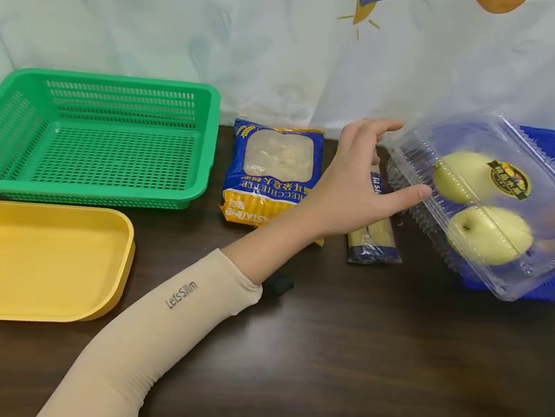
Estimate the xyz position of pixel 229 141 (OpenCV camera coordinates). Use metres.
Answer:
(-0.093, -0.142, 0.600)

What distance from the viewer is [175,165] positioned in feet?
1.88

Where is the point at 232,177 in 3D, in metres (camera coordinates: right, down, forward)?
(-0.074, -0.056, 0.519)

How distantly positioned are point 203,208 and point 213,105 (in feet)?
0.64

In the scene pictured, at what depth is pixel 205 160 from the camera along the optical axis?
458 mm

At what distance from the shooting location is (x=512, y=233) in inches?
13.57

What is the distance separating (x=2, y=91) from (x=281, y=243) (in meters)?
0.52

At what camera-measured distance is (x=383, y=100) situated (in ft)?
1.99

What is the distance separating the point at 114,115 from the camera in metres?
0.60

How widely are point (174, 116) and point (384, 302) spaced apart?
523 mm

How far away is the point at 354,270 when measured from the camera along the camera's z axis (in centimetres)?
53.2

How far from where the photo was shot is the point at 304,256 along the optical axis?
52.6 cm

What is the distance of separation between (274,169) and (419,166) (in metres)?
0.25

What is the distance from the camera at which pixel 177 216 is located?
1.721 feet

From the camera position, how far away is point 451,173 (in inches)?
13.32

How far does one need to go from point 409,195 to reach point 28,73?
62.1 cm

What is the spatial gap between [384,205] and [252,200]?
225mm

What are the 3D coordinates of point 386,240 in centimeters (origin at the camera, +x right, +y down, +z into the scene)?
(17.5, 5.7, 52.6)
